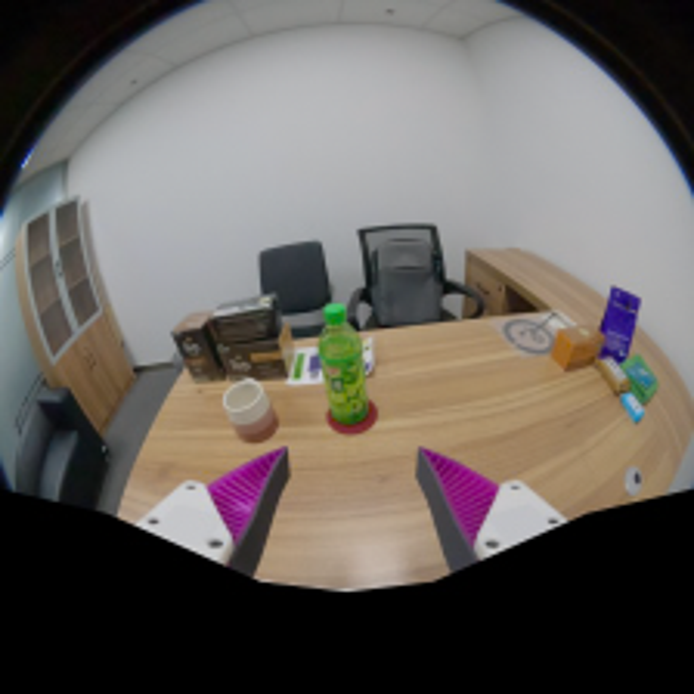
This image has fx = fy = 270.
Is the bottle at [342, 348] narrower than 4 inches or not? Yes or no? Answer: yes
How must the white cup at [255, 422] translate in the camera frame (left/right, up/down, forward/back) to arrive where the bottle at [342, 348] is? Give it in inches. Answer: 6 inches to the right, 5 inches up, 1 inch back
